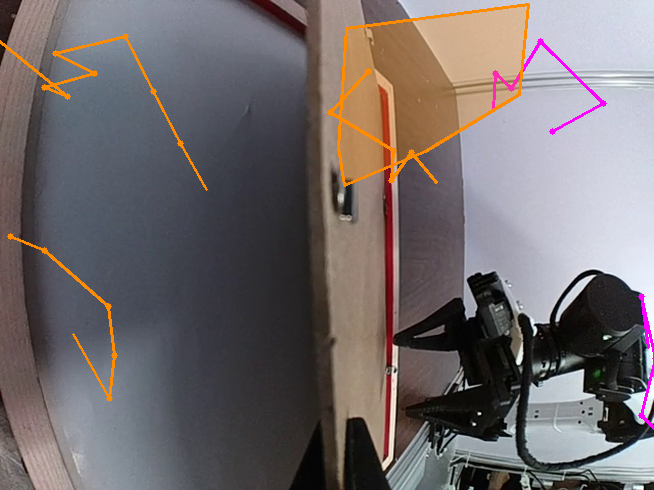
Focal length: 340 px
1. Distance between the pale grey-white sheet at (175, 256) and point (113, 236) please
34 mm
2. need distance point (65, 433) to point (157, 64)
176 mm
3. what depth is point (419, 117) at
484 mm
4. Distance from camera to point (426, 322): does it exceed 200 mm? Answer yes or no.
Yes
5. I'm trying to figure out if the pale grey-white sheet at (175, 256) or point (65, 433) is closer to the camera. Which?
Point (65, 433)
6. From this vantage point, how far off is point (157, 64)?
138 mm
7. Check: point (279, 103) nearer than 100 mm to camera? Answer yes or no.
No
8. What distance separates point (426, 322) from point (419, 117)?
318 mm
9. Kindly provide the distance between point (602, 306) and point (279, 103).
298 mm
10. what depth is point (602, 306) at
225 mm
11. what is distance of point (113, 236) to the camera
127 mm
